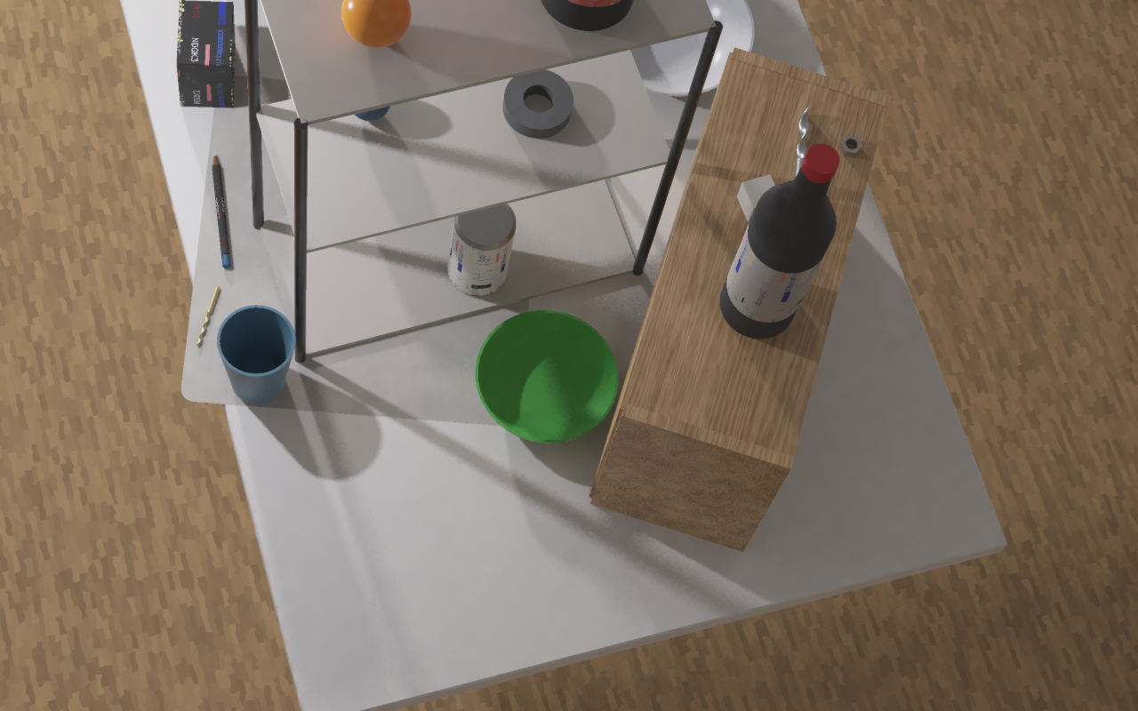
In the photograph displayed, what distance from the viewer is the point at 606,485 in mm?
2308

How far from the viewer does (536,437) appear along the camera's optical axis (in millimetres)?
2363

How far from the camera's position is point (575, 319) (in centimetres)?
240.0

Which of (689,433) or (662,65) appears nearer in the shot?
(689,433)

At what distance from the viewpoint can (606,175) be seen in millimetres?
2231

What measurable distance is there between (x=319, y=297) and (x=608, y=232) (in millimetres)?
332

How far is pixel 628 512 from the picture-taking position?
235.7 cm

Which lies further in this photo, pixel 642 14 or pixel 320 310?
pixel 320 310

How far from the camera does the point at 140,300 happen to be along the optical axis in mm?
3216

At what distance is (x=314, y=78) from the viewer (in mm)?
1948

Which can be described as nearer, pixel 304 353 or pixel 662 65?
pixel 304 353

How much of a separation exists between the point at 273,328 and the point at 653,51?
23.15 inches

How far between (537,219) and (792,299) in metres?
0.463

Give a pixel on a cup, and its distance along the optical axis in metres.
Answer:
(256, 352), 2.377 metres

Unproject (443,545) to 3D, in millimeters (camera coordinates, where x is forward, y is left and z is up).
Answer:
(2330, 132, -199)

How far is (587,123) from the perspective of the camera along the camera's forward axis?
7.392 feet

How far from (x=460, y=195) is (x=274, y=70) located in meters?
0.434

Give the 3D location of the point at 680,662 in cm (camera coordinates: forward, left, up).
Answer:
(309.0, -15.5, -42.7)
